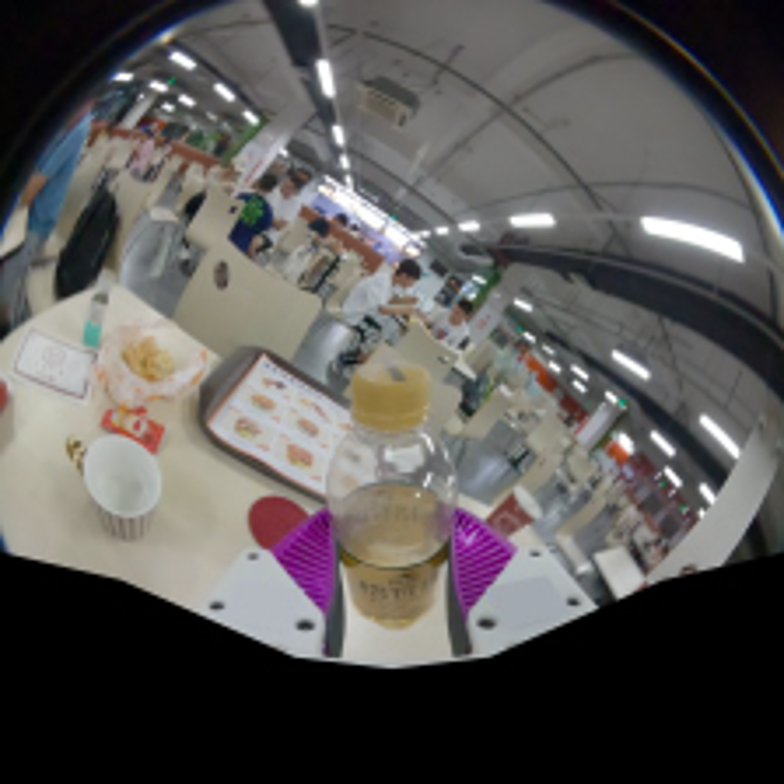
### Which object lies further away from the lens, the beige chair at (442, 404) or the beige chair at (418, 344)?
beige chair at (418, 344)

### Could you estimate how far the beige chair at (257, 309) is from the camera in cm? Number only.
68.4

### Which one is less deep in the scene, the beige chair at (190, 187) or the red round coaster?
red round coaster

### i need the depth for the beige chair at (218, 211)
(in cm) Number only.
150.1

